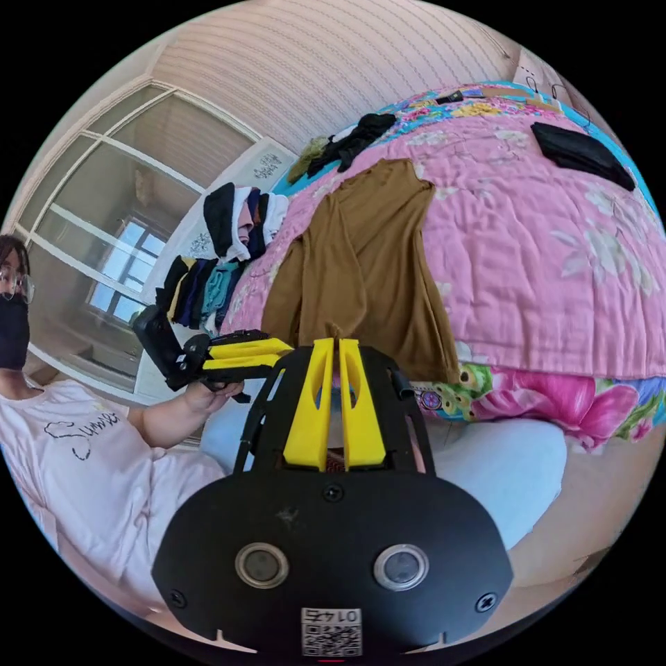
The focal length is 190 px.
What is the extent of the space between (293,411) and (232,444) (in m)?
0.376

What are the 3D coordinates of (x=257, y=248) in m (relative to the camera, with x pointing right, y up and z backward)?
(-0.311, 0.371, -0.704)

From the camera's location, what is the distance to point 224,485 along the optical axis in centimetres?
4.3

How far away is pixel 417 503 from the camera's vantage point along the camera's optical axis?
39mm

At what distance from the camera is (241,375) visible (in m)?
0.177

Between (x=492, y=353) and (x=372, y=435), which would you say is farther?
(x=492, y=353)

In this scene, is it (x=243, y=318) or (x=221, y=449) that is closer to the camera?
(x=221, y=449)

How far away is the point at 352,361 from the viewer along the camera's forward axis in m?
0.099

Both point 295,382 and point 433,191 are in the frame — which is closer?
point 295,382

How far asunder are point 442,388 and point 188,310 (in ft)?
3.035

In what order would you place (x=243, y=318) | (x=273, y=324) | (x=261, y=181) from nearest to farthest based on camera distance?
(x=273, y=324), (x=243, y=318), (x=261, y=181)

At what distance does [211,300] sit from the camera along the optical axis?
2.413 ft

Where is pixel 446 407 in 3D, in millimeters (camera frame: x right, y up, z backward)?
(155, -93, -231)

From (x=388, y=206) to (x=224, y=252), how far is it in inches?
26.96

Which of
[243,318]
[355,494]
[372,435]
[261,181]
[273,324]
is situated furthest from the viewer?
[261,181]

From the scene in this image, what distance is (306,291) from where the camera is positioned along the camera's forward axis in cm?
40.1

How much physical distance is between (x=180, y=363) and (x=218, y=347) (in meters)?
0.058

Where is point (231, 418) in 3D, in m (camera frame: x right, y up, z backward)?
(-0.230, -0.178, -0.381)

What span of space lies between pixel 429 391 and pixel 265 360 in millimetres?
215

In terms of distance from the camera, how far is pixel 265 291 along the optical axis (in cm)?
57.2

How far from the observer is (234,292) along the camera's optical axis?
0.768m

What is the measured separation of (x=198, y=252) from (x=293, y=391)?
1.429 m

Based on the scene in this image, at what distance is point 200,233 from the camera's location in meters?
1.022
